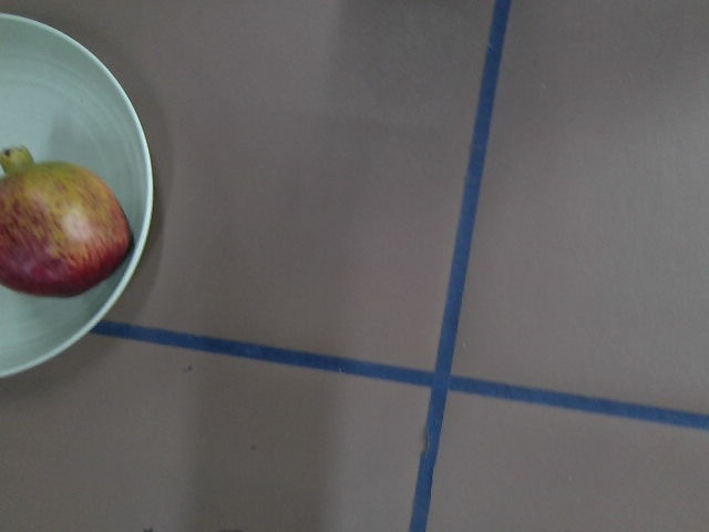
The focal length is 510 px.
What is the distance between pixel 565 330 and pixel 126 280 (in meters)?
0.282

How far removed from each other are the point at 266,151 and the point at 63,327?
0.173 meters

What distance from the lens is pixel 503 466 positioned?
0.326 metres

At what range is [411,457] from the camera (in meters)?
0.326

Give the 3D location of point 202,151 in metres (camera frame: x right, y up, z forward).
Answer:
(-0.102, 0.075, 0.341)

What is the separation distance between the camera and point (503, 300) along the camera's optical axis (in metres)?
0.329

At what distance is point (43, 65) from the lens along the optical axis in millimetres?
334

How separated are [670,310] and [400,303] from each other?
17.4 cm

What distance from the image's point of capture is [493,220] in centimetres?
33.5

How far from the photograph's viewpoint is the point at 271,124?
0.341m

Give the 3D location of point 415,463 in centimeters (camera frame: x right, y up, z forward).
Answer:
(3.9, -12.7, 32.6)

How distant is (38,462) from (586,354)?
361 mm

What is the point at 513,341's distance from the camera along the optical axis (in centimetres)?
32.8

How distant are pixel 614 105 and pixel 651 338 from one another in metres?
0.155

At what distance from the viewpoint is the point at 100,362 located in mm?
332

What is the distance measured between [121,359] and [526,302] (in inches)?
10.44

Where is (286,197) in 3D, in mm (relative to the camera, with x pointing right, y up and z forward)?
(-45, 44, 338)

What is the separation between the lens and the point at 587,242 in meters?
0.330
